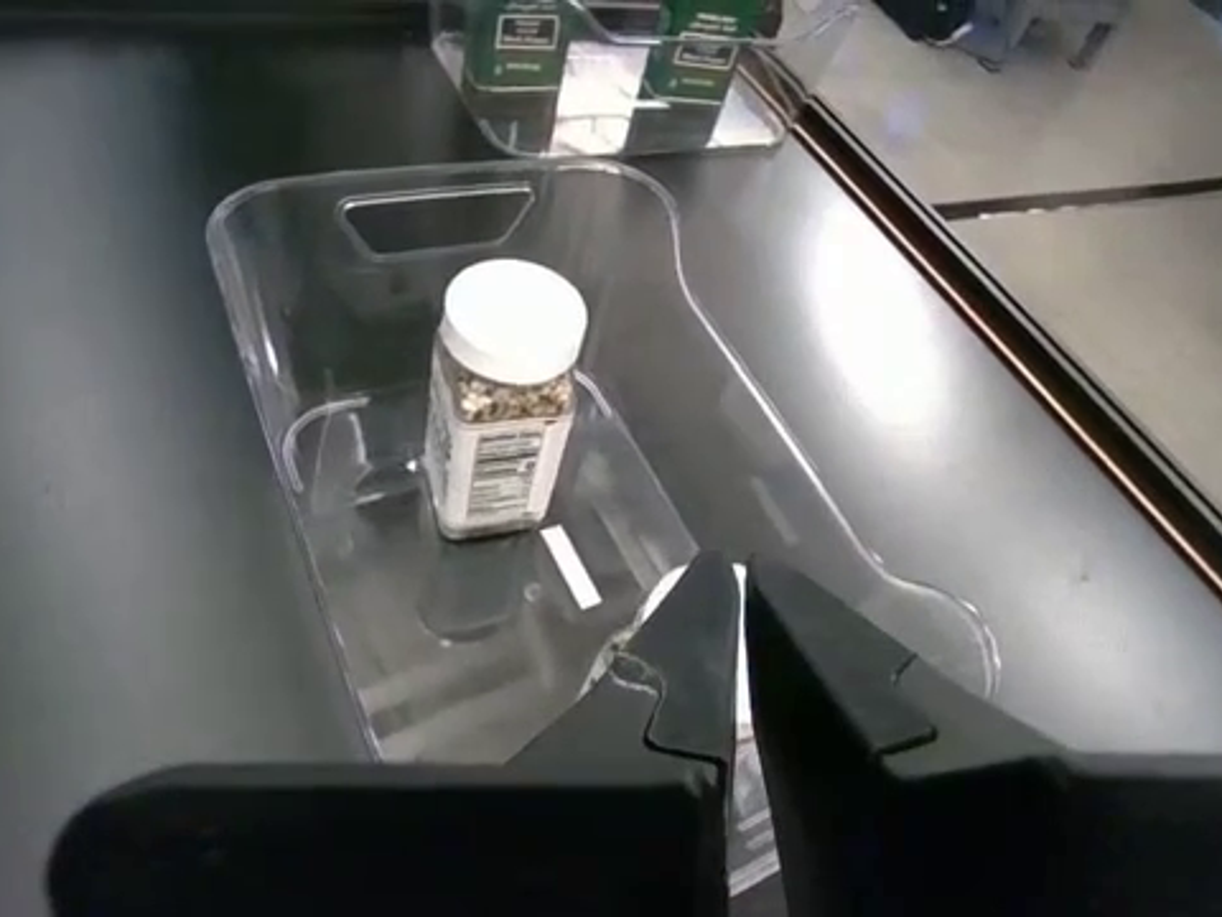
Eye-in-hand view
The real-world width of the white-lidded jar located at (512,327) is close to 1.9 inches.
